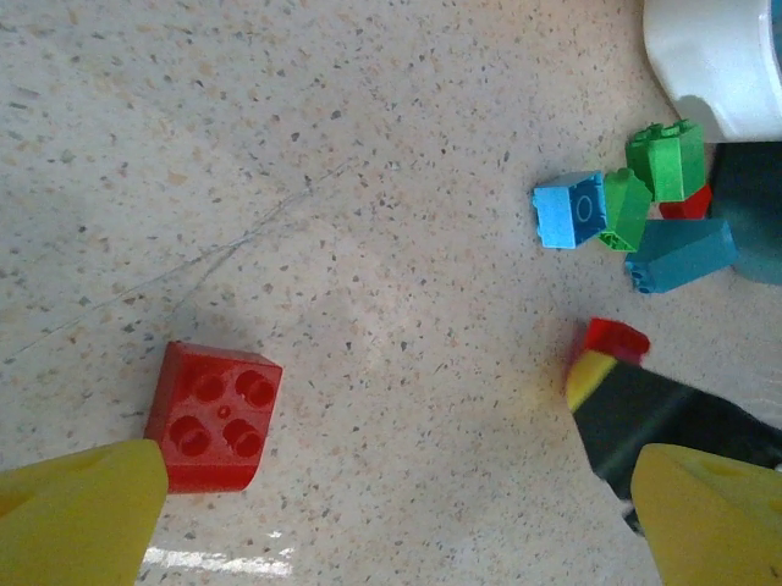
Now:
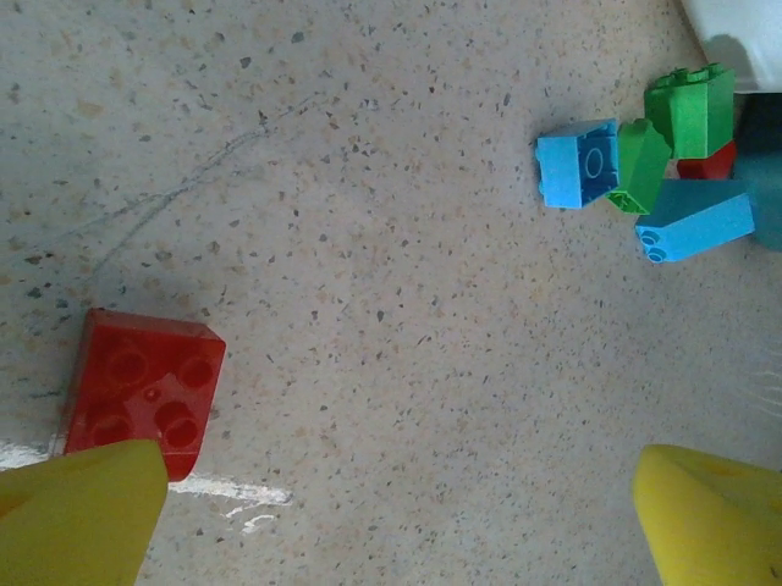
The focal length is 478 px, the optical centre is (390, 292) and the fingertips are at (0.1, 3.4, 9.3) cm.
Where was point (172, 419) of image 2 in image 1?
[240, 433]
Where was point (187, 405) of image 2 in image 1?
[252, 422]
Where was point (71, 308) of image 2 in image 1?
[155, 340]
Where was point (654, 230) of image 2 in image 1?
[641, 265]
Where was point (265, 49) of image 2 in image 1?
[310, 125]
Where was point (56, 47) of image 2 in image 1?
[155, 132]
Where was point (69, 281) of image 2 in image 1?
[154, 318]
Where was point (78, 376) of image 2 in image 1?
[160, 398]
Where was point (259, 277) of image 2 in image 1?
[303, 313]
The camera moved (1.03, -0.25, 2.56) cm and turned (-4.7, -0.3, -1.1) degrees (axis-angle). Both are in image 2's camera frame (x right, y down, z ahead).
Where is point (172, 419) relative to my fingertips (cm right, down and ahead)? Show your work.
Match in image 1: (240, 433)
Lens distortion: small
With the camera's turn undone = (240, 433) rotated by (4.7, 0.3, 1.1) degrees = (243, 388)
Shift in x = 243 - 172 = 71 px
Pixels from centre = 243 - 390 = -147 px
Depth = (focal length * move right - pixels from centre * move ahead) / shift = (478 * 1.03 - (-147) * 2.56) / 71 = (492.34 - (-376.32)) / 71 = 868.66 / 71 = 12.2 cm
Right of the camera = (x - centre x) * depth / focal length = (172 - 390) * 12.2 / 478 = -5.6 cm
Down from the camera = (y - centre y) * depth / focal length = (419 - 292) * 12.2 / 478 = 3.2 cm
From the fingertips = (right, down, depth) - fingertips = (-5.6, 3.2, 12.2) - (0.1, 3.4, 9.3) = (-5.7, -0.2, 2.9) cm
Between the fingers? no
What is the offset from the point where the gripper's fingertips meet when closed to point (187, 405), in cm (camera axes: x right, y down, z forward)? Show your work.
Match in image 1: (252, 422)
Lens distortion: small
With the camera's turn undone = (252, 422) rotated by (4.7, 0.3, 1.1) degrees = (255, 378)
Shift in x = 255 - 187 = 68 px
Pixels from centre = 255 - 390 = -135 px
Depth = (focal length * move right - pixels from centre * move ahead) / shift = (478 * 1.03 - (-135) * 2.56) / 68 = (492.34 - (-345.6)) / 68 = 837.94 / 68 = 12.3 cm
Right of the camera = (x - centre x) * depth / focal length = (187 - 390) * 12.3 / 478 = -5.2 cm
Down from the camera = (y - centre y) * depth / focal length = (405 - 292) * 12.3 / 478 = 2.9 cm
From the fingertips = (right, down, depth) - fingertips = (-5.2, 2.9, 12.3) - (0.1, 3.4, 9.3) = (-5.3, -0.5, 3.0) cm
Between the fingers? no
